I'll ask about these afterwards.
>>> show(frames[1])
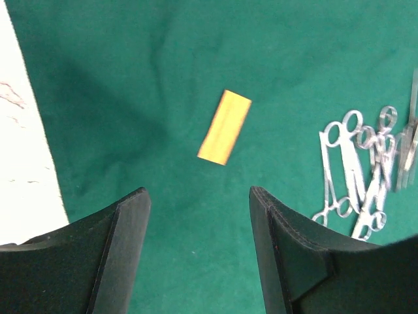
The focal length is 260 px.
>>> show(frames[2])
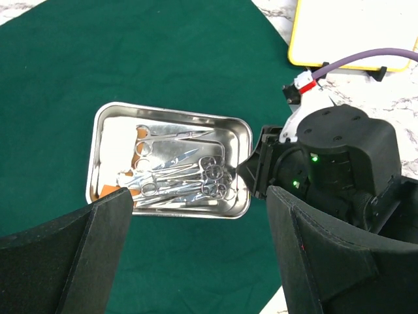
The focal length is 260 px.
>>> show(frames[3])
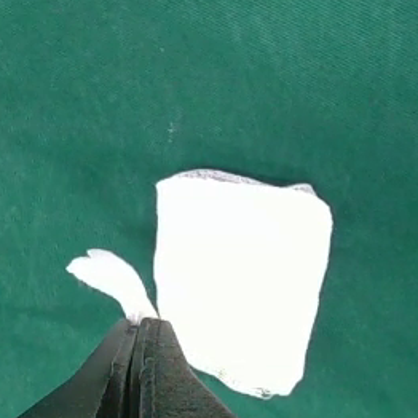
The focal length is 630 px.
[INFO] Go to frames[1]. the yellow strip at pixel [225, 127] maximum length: 2.3 in.
